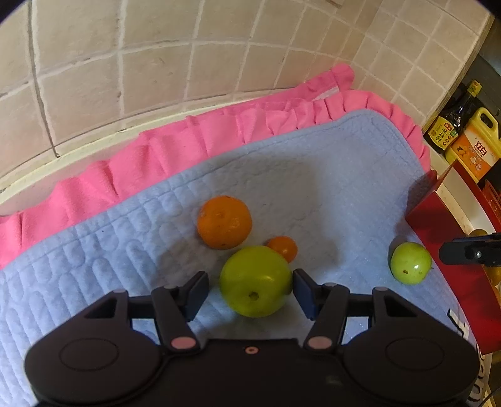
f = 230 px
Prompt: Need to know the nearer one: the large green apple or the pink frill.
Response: The large green apple

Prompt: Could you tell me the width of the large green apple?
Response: 44 mm

